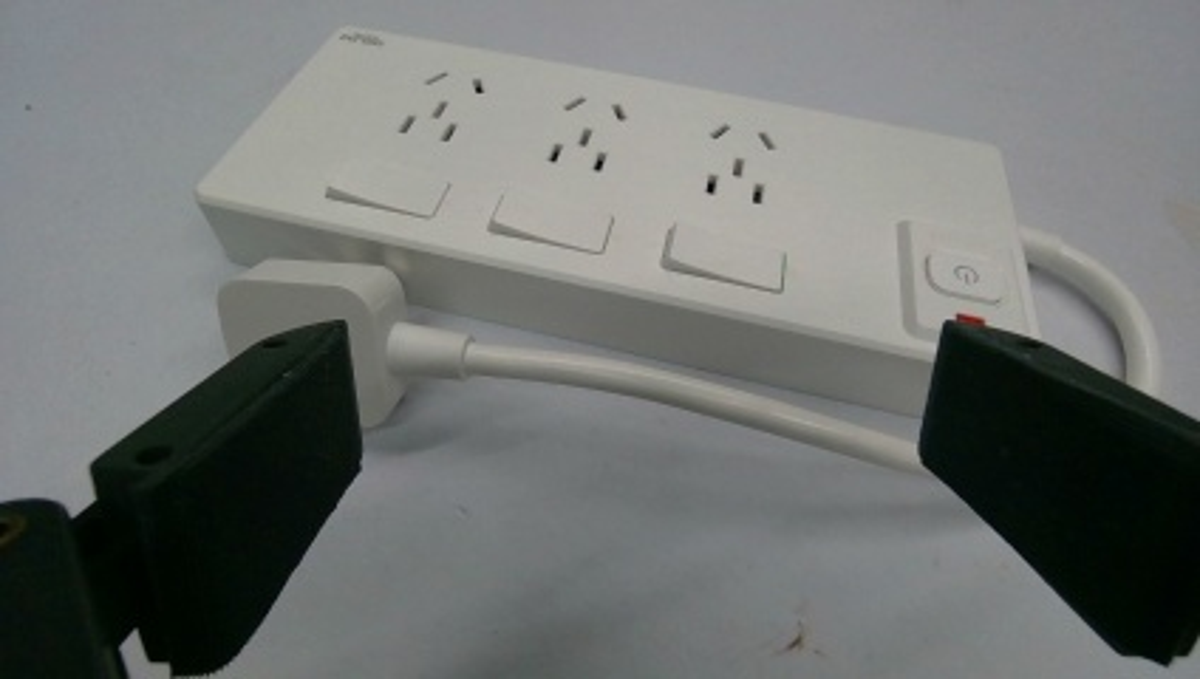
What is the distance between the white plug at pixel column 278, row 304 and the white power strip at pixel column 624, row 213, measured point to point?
84 mm.
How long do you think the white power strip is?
212 mm.
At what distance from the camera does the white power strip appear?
160 mm.
